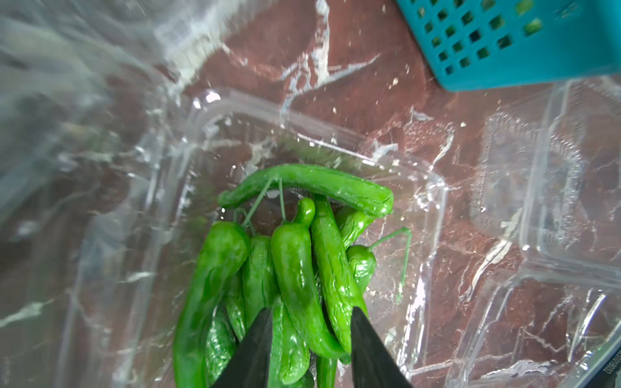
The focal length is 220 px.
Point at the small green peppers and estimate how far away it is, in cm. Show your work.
Pixel: (292, 265)
Edge pixels: (283, 224), (323, 356)
Apparent size = √((323 - 283)² + (356 - 224)²) = 138 px
Actual size ≈ 7.2 cm
Distance = focal length × actual size / apparent size = 220 × 7.2 / 138 = 11.5 cm
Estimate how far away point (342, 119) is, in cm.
16.0
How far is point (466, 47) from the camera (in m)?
0.141
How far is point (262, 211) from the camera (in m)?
0.145
